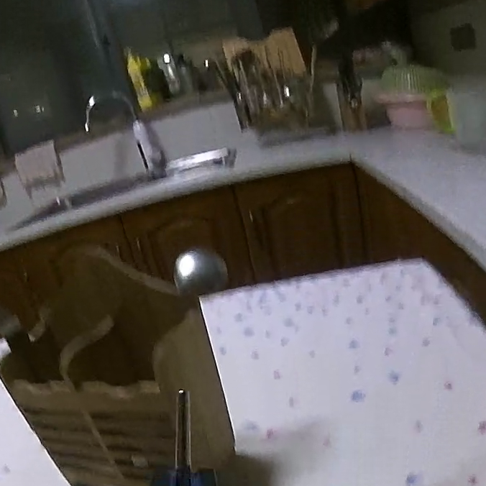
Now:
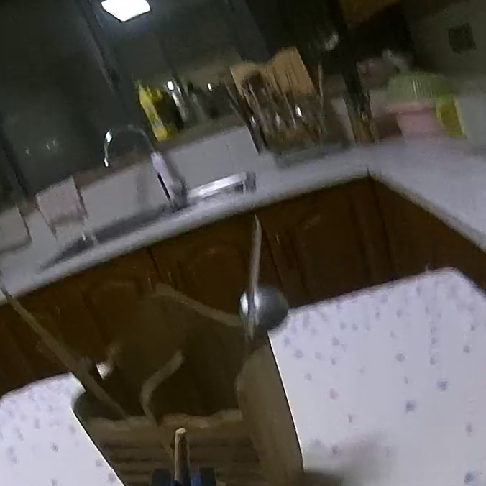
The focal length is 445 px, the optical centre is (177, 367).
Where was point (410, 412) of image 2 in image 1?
[357, 402]
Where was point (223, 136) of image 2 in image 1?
[209, 111]
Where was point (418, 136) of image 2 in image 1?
[408, 128]
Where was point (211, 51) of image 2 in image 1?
[210, 27]
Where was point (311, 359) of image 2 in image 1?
[261, 337]
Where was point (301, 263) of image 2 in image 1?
[272, 243]
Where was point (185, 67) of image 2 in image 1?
[182, 41]
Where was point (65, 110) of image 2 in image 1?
[53, 72]
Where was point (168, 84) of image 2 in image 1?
[164, 56]
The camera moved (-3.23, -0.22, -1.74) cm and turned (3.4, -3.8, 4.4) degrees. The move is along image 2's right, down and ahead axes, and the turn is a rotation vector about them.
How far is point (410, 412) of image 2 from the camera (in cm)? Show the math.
Match in image 1: (357, 402)
Lens distortion: too large to triangulate
Depth by eye ≈ 36.5 cm
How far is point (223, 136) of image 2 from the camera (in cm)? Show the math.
Match in image 1: (209, 111)
Lens distortion: too large to triangulate
Depth by eye ≈ 158.1 cm
